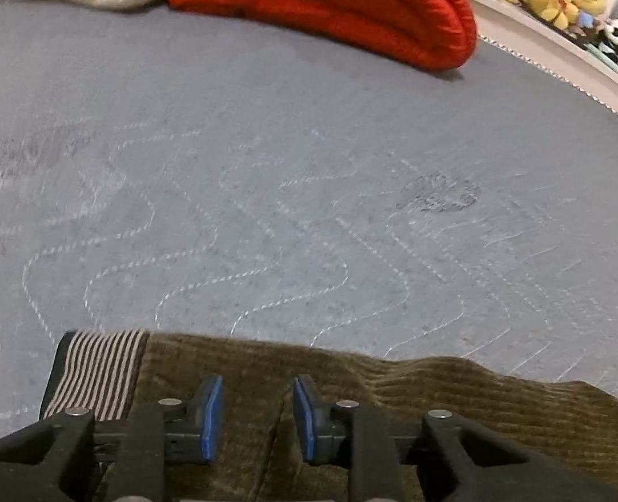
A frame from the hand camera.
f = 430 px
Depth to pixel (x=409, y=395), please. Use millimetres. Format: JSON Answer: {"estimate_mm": 214}
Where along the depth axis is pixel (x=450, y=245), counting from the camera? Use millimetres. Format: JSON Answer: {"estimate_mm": 397}
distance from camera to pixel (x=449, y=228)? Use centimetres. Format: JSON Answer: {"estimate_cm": 41.5}
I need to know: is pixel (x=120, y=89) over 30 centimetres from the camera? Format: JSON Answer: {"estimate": true}
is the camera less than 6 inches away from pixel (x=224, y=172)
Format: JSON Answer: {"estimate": false}
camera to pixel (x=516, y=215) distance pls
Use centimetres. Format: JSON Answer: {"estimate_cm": 47.4}
